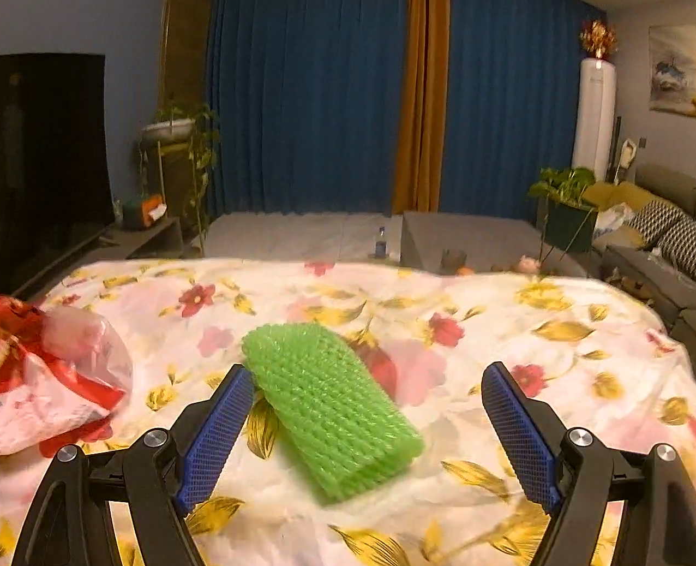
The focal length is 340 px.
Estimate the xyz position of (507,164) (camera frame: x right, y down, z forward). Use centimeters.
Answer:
(135.9, -103.0, 254.2)

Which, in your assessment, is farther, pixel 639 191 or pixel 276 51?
pixel 276 51

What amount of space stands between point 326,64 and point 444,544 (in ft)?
9.414

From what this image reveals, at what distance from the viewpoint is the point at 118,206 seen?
1.357 meters

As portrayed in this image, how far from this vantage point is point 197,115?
1555 millimetres

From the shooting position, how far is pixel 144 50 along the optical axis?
1.344m

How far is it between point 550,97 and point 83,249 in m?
3.443

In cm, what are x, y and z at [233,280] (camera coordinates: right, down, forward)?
(-10.8, -0.3, 30.5)

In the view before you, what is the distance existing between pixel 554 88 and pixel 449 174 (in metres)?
1.323

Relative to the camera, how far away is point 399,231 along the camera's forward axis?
7.968ft

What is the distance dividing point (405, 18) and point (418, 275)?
109.36 inches

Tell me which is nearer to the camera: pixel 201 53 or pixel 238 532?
pixel 238 532

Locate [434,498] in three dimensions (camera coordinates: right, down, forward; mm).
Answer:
(39, 100, 129)

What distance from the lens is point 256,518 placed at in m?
0.120

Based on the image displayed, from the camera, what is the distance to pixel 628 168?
2.002m

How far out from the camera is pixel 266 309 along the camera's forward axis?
26.6 cm

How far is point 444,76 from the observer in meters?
2.271

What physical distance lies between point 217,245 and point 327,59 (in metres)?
1.687

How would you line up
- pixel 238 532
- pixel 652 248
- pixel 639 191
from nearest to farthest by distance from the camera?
pixel 238 532 < pixel 652 248 < pixel 639 191

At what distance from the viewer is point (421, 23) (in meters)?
2.077

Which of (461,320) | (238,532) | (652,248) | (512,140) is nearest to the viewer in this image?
(238,532)

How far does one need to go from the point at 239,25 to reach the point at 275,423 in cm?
306.4

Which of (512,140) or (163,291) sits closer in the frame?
(163,291)
